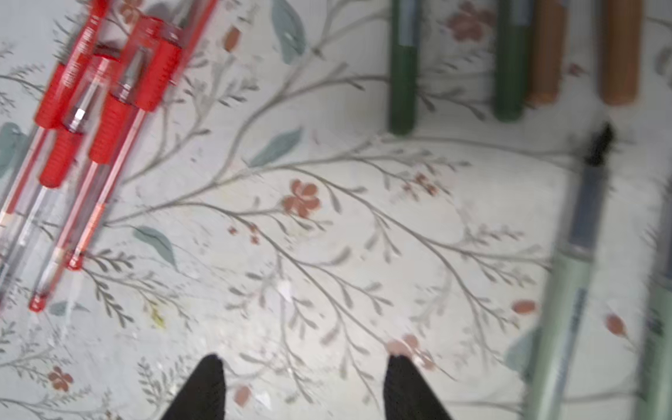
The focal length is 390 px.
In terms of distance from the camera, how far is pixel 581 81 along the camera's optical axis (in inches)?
5.49

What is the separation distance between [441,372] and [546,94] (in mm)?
110

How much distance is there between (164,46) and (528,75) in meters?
0.138

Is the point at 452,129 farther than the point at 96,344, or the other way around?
the point at 96,344

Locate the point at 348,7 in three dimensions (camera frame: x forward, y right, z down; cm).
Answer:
(14.5, 0.5, -7.3)

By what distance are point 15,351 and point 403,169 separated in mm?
223

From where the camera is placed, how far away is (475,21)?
0.139 m

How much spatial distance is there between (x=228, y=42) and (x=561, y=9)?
12.2cm

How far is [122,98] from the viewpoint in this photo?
159mm

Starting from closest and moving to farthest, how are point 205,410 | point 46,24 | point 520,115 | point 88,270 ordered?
point 205,410 → point 520,115 → point 46,24 → point 88,270

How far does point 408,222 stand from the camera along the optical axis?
16.2cm

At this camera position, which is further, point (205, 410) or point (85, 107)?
point (85, 107)

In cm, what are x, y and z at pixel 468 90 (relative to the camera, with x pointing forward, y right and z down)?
(14.6, 4.9, -4.2)

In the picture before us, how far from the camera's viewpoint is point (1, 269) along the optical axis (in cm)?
19.9

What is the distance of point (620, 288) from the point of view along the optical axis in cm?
15.6

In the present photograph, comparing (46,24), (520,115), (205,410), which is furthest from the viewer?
(46,24)

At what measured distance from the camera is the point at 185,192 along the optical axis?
0.174 m

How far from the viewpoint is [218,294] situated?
183mm

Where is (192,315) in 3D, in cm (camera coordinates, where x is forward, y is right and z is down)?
(18.8, -6.8, 4.5)

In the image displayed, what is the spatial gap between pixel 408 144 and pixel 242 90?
71 millimetres

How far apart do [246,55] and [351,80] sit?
4.5cm

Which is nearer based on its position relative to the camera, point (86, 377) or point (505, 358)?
point (505, 358)

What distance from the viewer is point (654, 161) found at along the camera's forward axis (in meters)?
0.143
